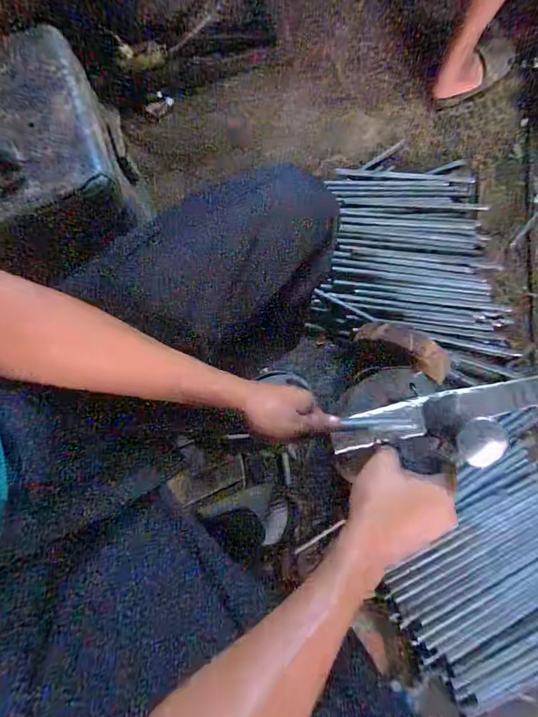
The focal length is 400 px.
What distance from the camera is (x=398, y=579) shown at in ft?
2.356

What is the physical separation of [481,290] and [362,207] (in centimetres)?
31.9

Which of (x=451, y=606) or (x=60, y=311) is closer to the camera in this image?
(x=60, y=311)

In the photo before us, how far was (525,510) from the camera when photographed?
2.394 ft

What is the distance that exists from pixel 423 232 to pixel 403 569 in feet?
2.222

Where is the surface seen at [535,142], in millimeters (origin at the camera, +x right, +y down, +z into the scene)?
(677, -550, 921)

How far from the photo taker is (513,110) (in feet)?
3.085

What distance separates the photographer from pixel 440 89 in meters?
0.939

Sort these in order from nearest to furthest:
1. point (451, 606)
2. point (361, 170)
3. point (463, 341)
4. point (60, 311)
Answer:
point (60, 311) → point (451, 606) → point (463, 341) → point (361, 170)

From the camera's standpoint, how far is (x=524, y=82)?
94.3cm

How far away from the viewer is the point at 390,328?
2.323 ft

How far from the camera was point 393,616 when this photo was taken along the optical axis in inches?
28.42

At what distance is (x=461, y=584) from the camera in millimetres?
714

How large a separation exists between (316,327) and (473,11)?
862 mm

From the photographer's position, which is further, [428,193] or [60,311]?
[428,193]

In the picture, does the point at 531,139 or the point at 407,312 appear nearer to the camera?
the point at 407,312

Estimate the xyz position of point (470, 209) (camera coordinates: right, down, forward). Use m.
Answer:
(0.474, -0.351, 0.871)

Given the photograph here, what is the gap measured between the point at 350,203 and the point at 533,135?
1.756 feet

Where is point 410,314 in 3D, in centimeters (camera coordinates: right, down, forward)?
(30.4, -9.7, 81.8)

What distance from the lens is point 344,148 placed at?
3.132 feet

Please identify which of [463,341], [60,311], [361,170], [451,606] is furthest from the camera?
[361,170]

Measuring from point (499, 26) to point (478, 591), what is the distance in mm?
1309

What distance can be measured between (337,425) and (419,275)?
0.522 meters
